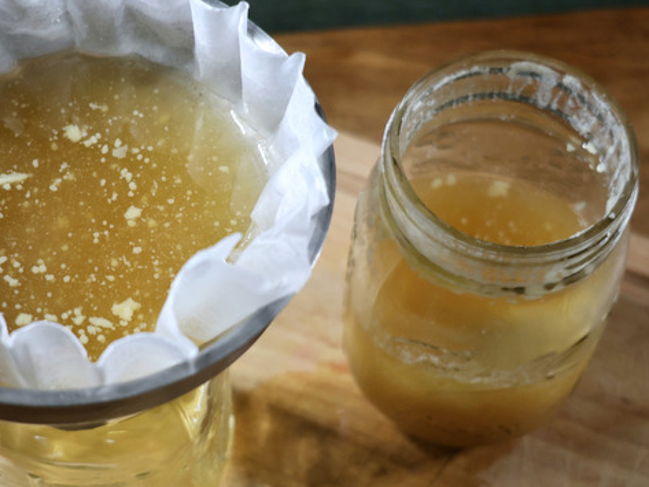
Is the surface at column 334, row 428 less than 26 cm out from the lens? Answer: nope
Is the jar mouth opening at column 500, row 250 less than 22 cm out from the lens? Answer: nope
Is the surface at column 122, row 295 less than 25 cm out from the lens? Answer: nope
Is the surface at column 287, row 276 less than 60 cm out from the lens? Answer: yep
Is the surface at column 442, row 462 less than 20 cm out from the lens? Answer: nope
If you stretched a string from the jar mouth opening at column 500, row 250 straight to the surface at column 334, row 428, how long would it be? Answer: I'd say 11.8 cm.
